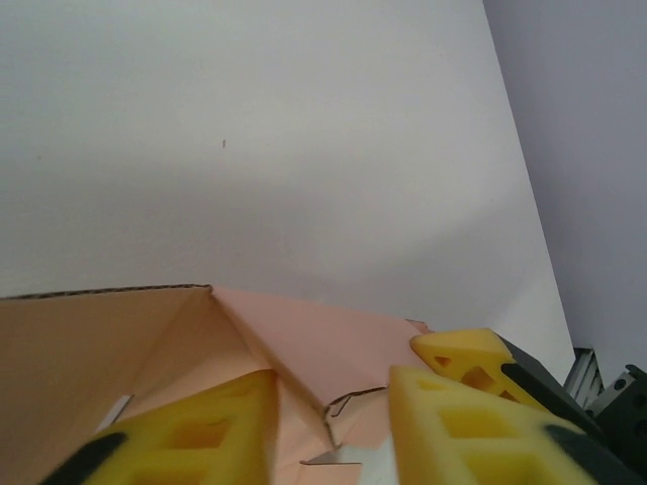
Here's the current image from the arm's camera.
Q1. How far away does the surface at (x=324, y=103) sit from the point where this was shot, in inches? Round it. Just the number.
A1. 12

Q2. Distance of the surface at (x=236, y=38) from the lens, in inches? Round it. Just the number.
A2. 10

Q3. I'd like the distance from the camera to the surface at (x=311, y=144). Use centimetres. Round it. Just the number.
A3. 29

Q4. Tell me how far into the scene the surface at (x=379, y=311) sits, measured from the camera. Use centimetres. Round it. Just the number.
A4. 31

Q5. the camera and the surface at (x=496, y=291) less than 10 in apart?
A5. No.

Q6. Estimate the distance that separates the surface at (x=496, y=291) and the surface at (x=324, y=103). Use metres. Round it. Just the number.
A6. 0.32

